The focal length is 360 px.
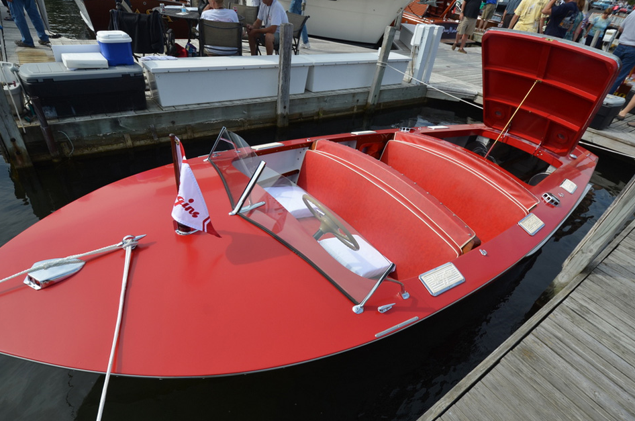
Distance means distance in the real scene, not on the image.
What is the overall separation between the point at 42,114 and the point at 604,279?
614 cm

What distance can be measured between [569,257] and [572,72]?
2.14 m

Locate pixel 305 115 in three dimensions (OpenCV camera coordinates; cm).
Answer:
(-24, -177, 681)

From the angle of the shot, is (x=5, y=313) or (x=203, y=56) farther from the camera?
(x=203, y=56)

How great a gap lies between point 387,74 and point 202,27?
3.74 m

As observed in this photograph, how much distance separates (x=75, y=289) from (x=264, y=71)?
4779mm

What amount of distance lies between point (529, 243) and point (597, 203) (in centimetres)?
396

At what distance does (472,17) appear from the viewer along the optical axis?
36.4 feet

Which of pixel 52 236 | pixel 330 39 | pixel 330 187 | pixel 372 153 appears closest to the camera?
pixel 52 236

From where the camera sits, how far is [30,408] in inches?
95.4

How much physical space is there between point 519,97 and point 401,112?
3623 millimetres

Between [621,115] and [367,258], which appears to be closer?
[367,258]

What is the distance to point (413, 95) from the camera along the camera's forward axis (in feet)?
27.3

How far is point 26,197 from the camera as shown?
4.29 metres

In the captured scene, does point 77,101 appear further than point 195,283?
Yes

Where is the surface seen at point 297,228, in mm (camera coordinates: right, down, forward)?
(-143, 129, 2554)

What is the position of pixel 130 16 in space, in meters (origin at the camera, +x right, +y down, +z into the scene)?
(-2.95, -3.05, 5.67)

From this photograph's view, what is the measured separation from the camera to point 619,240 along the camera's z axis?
378cm

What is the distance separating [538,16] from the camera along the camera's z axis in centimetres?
795

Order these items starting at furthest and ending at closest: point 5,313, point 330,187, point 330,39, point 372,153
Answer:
point 330,39, point 372,153, point 330,187, point 5,313

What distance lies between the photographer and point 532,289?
13.7 feet

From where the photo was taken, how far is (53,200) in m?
4.33

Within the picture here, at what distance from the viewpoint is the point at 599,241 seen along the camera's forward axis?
309cm
